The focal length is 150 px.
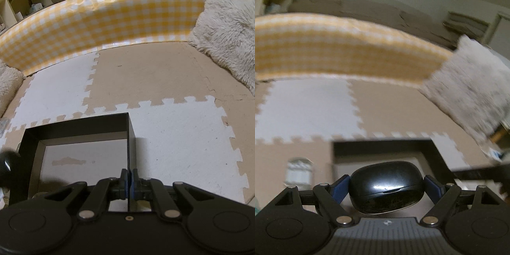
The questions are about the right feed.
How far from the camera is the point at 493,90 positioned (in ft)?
1.35

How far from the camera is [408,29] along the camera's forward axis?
136.9 cm

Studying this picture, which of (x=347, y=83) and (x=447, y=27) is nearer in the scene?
(x=347, y=83)

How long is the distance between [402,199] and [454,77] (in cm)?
53.4

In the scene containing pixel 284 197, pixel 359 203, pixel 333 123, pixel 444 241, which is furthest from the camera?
pixel 333 123

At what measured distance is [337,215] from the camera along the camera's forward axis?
0.199ft

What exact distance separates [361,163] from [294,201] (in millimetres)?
207

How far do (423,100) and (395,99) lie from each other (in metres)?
0.14

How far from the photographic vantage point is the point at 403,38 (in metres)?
0.45

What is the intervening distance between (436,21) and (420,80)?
1843 mm

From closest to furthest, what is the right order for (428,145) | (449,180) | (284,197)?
1. (284,197)
2. (449,180)
3. (428,145)

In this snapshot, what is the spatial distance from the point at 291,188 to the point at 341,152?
15.9 cm

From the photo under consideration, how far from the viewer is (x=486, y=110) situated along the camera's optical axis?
1.457 feet

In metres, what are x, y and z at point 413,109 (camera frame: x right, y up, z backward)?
(0.105, 0.062, -0.491)

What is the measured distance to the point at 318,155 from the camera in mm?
261

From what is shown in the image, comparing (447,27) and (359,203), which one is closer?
(359,203)

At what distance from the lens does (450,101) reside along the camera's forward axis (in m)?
0.52

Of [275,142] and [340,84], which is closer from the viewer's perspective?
[275,142]

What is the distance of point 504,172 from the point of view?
11.0 cm

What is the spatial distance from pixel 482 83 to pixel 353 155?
50.5 cm

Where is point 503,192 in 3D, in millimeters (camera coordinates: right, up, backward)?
(170, -85, -137)

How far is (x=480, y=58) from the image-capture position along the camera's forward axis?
1.425ft

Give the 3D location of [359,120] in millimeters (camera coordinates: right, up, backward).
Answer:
(-60, 17, -367)
